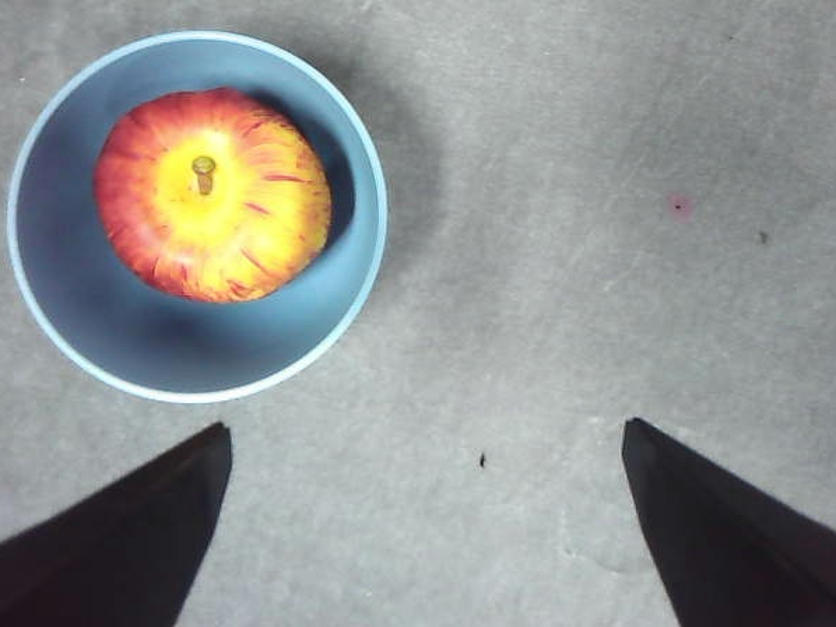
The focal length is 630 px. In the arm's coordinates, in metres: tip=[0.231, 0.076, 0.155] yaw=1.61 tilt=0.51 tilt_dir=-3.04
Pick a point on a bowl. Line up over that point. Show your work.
Bowl: pixel (55, 307)
Spot straight below the gripper: (438, 408)
Gap right in the picture: about -0.121 m
Gap up in the picture: about 0.033 m
Picture right, in the arm's axes = (cos(yaw), sin(yaw)) = (cos(1.61), sin(1.61)) = (-0.039, 0.999)
Picture up, in the arm's axes = (-sin(yaw), cos(yaw)) = (-0.999, -0.039)
Move = gap right * picture right + gap up * picture up = -0.121 * (-0.039, 0.999) + 0.033 * (-0.999, -0.039) = (-0.028, -0.122) m
Target = tip + move = (0.231, 0.076) + (-0.028, -0.122) = (0.203, -0.046) m
Distance to move = sqrt((-0.028)^2 + (-0.122)^2) = 0.125 m
Lined up before the move (within 0.02 m)? 0.125 >= 0.02, so no
